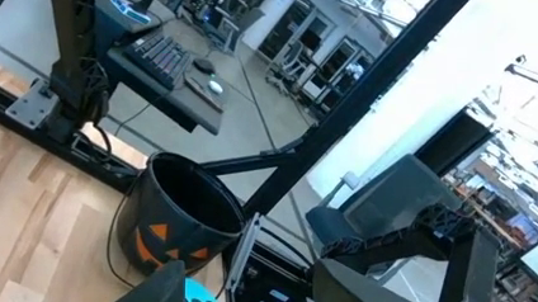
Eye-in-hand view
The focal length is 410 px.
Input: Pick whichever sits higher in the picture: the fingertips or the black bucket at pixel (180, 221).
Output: The black bucket at pixel (180, 221).
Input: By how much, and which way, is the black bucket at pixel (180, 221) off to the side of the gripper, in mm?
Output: Left: 58 millimeters.
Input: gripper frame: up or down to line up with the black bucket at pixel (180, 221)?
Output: Down.
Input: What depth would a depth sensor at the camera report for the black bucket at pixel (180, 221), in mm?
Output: About 530 millimeters.
